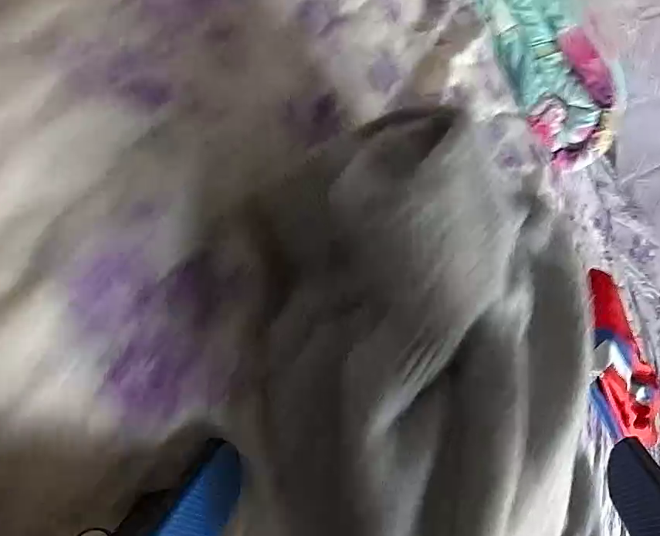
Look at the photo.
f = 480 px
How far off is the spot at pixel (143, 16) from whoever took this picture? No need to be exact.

~5 inches.

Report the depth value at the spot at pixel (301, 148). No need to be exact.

~7 inches.

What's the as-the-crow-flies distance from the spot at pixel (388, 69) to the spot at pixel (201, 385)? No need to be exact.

~8 inches.

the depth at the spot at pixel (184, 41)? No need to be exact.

~5 inches.

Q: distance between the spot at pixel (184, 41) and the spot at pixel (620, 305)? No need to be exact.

~23 inches.

